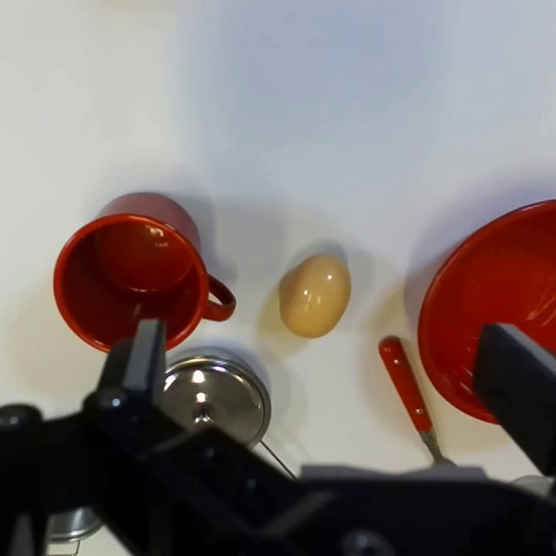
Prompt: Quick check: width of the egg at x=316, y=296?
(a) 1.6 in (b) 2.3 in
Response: b

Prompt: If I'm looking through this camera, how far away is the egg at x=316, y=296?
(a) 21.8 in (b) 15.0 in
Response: b

